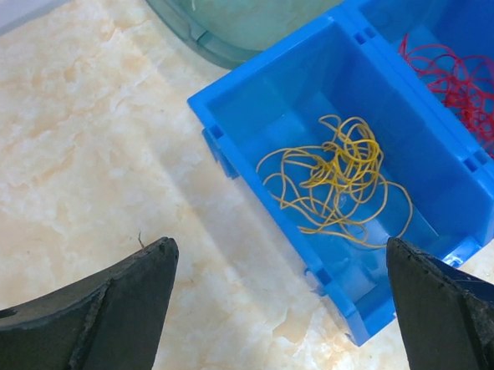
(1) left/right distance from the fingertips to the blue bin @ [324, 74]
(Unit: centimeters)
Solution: 4.5 cm to the right, approximately.
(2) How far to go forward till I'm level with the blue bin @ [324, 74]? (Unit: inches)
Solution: 10.0 in along the approach axis.
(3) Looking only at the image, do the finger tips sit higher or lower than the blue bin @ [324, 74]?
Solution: In the image, the finger tips appear lower than the blue bin @ [324, 74].
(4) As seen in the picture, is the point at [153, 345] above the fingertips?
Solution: No.
